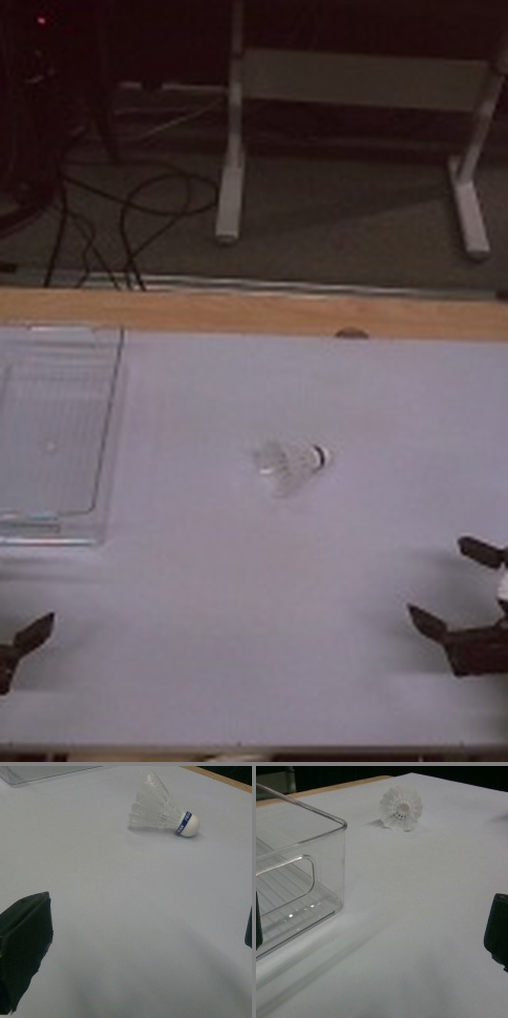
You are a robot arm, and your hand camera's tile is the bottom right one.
Q1. Checking: how far is point (507, 807) from my camera right now?
A1. 47.7 centimetres

Q2. Is point (317, 934) further back in the scene than the shuttlecock located at (401, 808)? Write 1 for yes and 0 for no.
A2. 0

Q3. Tell me the distance from the viewpoint to point (436, 902).
A3. 22.3 centimetres

